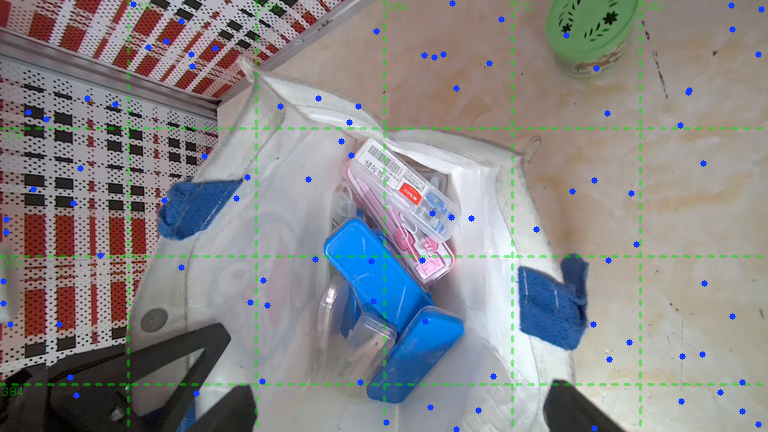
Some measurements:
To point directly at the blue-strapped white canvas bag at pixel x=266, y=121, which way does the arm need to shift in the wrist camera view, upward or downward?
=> up
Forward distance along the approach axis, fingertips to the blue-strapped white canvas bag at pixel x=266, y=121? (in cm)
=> 14.1 cm
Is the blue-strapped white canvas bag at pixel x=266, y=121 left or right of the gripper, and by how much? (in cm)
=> left by 8.2 cm
